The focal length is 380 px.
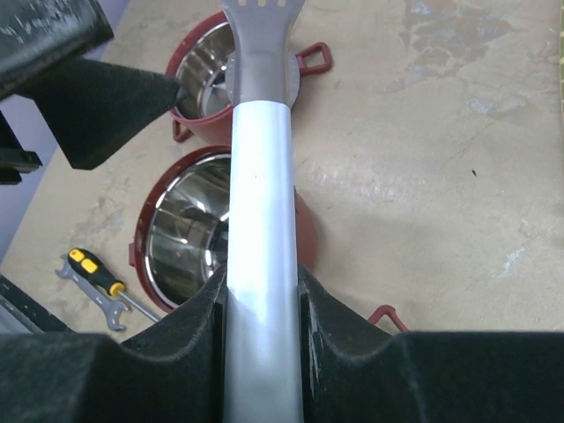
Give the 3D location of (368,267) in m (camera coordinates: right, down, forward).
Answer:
(0.074, 0.048, 0.330)

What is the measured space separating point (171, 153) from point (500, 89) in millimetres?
368

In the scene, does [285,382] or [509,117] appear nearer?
[285,382]

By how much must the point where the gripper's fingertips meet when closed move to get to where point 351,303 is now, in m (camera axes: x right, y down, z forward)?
(0.066, 0.050, 0.179)

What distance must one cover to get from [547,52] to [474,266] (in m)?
0.189

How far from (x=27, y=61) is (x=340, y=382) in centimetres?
12.0

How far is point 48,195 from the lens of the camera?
0.597 metres

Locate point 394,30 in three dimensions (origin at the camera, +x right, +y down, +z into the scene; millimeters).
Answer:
(115, -186, 398)

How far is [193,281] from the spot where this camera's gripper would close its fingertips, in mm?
220

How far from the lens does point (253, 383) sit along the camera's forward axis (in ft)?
0.329

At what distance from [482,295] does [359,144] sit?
0.170 metres

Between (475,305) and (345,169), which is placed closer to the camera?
(475,305)

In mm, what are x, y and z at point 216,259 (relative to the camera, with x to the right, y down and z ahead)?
(-67, 49, 386)

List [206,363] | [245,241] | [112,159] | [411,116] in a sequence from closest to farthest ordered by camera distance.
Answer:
[206,363] → [245,241] → [411,116] → [112,159]

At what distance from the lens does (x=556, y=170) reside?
0.290 meters

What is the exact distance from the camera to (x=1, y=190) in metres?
0.597

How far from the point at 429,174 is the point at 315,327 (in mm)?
271

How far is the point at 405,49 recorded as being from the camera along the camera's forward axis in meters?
0.384

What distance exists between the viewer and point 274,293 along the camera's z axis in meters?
0.111

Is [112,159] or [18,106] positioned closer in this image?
[112,159]

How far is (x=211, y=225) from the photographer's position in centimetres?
37.6

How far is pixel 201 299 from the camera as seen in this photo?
0.111 meters

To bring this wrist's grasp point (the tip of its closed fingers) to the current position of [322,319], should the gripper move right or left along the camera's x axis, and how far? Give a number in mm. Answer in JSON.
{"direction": "right", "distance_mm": 18}

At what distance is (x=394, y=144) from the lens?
356mm

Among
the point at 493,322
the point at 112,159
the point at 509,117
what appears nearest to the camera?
the point at 493,322

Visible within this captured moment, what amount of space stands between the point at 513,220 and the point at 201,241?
267mm

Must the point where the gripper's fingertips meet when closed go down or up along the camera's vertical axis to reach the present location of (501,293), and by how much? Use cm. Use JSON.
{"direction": "down", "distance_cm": 3.1}
